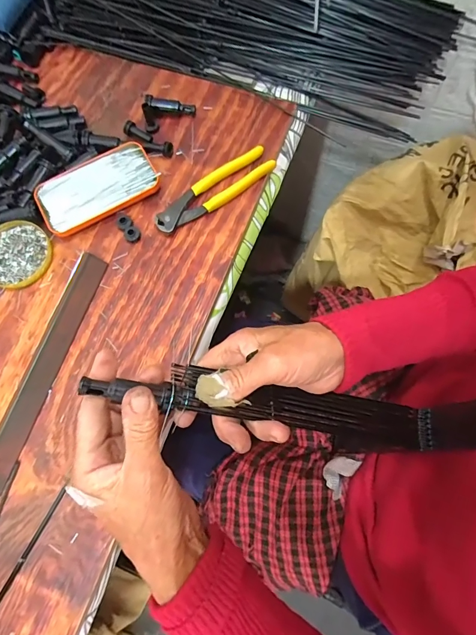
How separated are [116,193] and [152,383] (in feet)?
0.911

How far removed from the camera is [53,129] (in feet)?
1.583

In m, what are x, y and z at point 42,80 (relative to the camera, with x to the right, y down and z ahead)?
(-0.279, -0.339, 0.522)

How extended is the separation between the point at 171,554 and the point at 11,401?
26.0 cm

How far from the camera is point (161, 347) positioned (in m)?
0.404

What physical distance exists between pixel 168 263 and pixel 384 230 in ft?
1.567

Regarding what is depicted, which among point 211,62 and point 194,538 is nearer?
point 194,538

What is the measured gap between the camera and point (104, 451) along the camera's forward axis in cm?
25.7

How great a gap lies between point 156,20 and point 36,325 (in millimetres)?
462

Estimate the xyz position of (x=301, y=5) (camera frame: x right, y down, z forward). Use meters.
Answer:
(0.088, -0.434, 0.509)

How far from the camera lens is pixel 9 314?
0.424 meters

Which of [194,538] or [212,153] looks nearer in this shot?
[194,538]

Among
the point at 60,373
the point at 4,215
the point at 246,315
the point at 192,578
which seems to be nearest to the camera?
the point at 192,578

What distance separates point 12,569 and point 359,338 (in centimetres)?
38.5

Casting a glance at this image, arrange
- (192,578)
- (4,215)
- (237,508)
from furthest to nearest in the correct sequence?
(237,508) > (4,215) > (192,578)

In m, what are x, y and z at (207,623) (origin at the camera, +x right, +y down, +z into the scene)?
(-0.019, 0.196, 0.234)

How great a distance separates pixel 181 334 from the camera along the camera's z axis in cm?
41.1

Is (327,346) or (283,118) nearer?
(327,346)

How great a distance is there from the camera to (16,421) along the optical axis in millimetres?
380

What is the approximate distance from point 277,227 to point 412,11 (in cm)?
71.1

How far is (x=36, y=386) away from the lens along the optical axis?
0.394 metres

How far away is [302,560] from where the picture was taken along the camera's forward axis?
0.460 metres

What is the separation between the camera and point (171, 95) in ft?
1.676
